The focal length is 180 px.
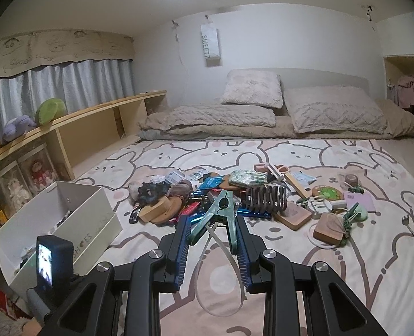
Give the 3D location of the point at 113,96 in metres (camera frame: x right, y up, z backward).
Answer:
(-0.735, 0.574, -1.181)

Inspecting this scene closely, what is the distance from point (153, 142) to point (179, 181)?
557 millimetres

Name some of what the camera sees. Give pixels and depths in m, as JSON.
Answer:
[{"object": "green clip", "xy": [220, 211], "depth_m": 0.117}]

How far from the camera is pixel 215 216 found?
114 mm

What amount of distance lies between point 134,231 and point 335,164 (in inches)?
26.88

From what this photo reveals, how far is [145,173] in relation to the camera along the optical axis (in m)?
0.686

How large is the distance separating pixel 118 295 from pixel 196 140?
0.963 metres

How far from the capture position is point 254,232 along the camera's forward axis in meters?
0.336

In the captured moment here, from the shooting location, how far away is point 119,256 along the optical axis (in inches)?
11.99

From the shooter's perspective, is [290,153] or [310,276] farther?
[290,153]

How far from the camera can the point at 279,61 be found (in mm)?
1045

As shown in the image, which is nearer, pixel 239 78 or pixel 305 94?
pixel 305 94

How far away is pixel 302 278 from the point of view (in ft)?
0.194

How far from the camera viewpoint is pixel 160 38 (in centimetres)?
118.2

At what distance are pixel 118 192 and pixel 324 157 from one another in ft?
2.579

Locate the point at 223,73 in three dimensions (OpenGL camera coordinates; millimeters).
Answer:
(123, 724, -1209)

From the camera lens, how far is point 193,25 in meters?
1.067

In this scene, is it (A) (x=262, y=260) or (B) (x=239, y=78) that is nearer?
(A) (x=262, y=260)
